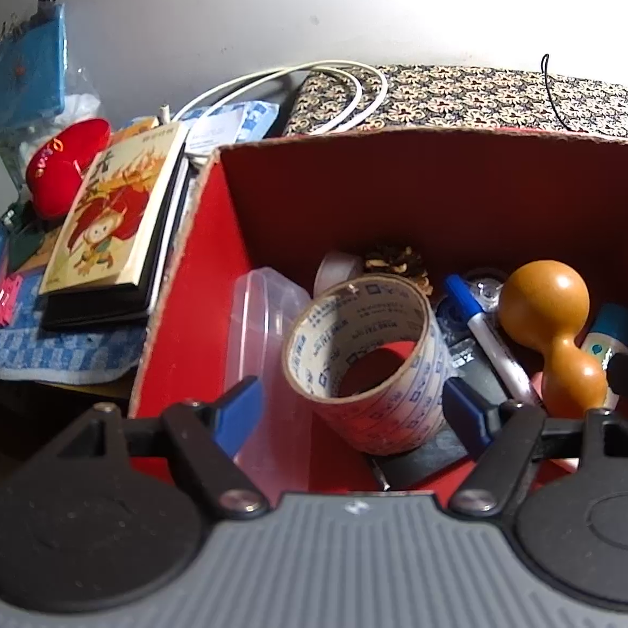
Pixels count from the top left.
Query: If a robot asked for the item further right, in the camera's view, chose wrongly, which did it take, the picture book or the orange gourd?
Result: the picture book
Query: Were the two exactly the same model, which would appear tinier in this gripper's view, the picture book or the orange gourd?
Result: the picture book
Query: To find the picture book in the image after spotting the printed tape roll, should I look left or right?
Result: left
Query: In the camera's image, would moving the orange gourd straight to the right head it toward the red plush?
Result: no
Query: If the picture book were picked up and set down right beside the orange gourd, would it have moved mostly away from the camera or toward the camera?
Result: toward the camera
Query: With one ping from a sonar on the camera, would it pick up the echo off the printed tape roll after the one off the red plush?
Result: no
